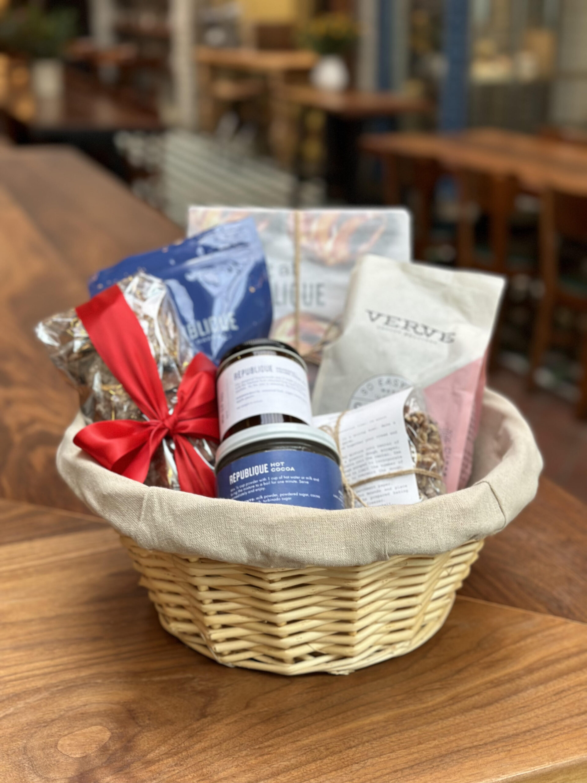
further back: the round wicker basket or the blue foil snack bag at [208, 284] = blue foil snack bag
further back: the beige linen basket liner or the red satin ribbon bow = red satin ribbon bow
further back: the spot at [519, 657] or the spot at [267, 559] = spot at [519, 657]
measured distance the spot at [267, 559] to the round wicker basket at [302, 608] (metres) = 0.07
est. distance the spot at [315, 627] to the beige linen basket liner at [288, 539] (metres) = 0.11
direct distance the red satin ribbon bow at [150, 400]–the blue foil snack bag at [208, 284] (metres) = 0.16
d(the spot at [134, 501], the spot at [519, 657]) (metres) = 0.34
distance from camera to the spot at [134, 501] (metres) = 0.90
